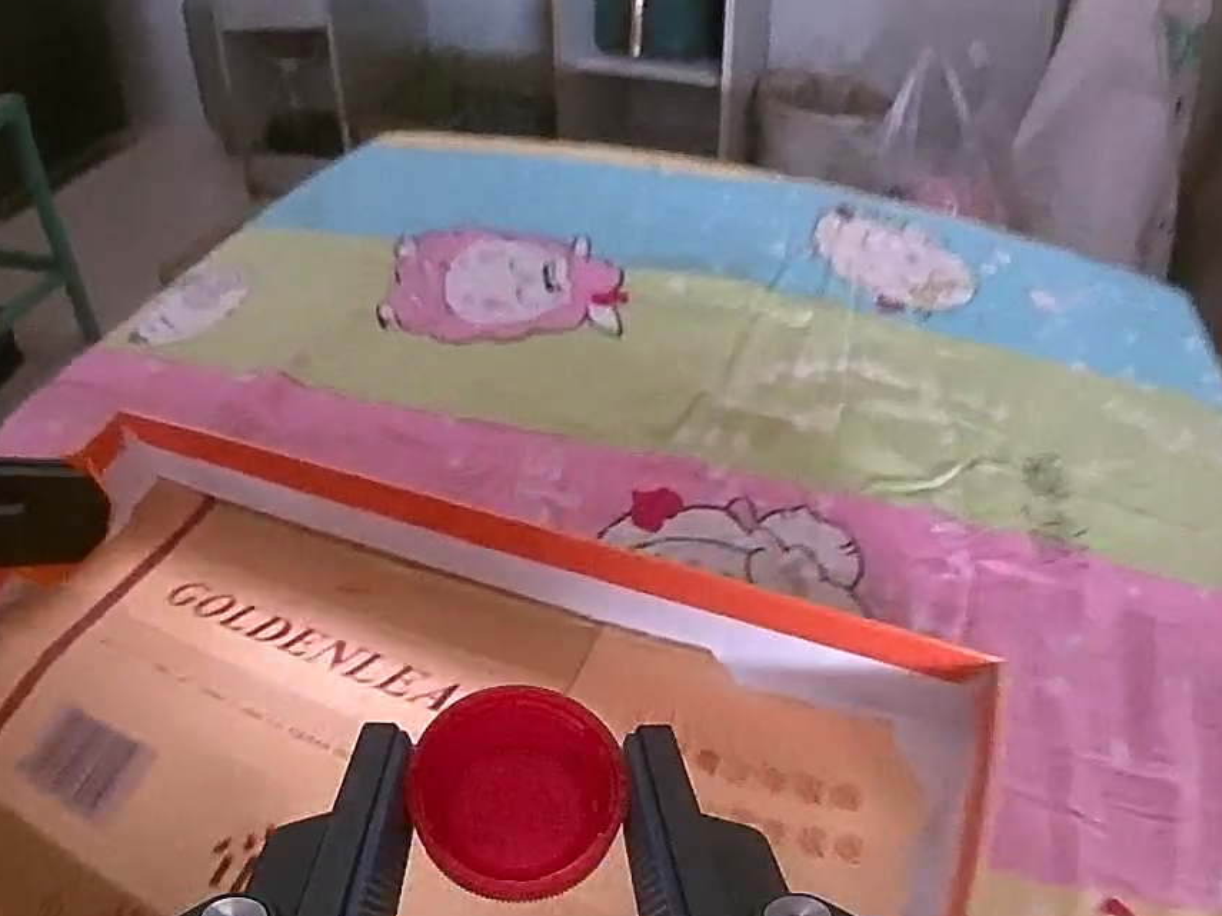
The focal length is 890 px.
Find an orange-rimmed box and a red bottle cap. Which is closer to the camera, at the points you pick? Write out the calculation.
Orange-rimmed box: at (76, 752), depth ≈ 22.2 cm
Red bottle cap: at (512, 783), depth ≈ 11.3 cm
Depths: 11.3 < 22.2
Closer: red bottle cap
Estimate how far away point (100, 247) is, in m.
1.89
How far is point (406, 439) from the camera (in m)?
0.33
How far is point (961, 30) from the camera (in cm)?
145.4
